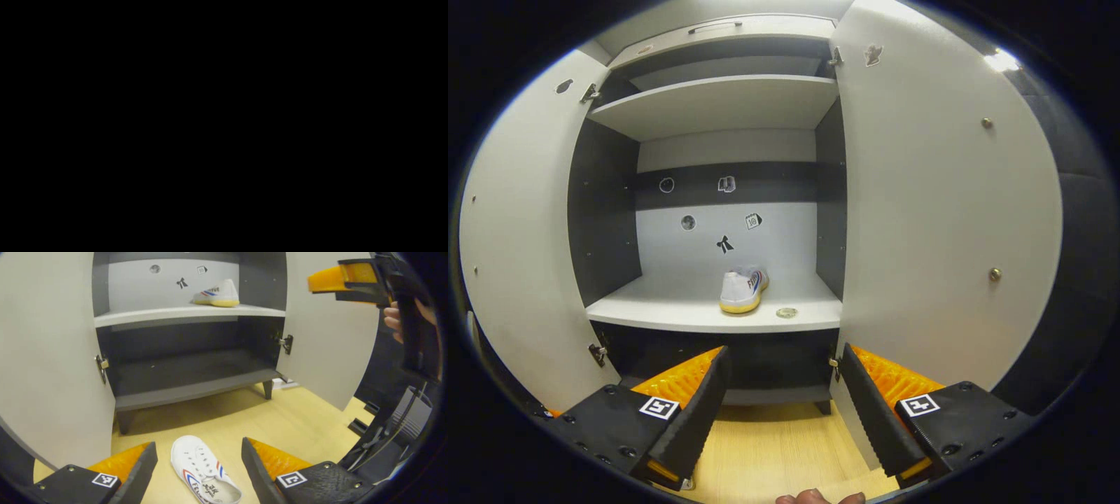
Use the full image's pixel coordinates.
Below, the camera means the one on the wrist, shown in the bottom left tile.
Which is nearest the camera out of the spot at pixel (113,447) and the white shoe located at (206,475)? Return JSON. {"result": "white shoe located at (206,475)"}
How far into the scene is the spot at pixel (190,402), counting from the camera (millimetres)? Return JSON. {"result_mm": 518}
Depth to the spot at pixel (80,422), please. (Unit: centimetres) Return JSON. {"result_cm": 13.5}
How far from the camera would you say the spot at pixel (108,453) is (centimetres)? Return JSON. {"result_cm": 19.3}
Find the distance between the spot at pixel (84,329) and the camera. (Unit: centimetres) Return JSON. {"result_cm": 16.9}
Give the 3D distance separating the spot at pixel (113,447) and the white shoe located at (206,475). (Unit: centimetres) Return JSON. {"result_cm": 24.5}
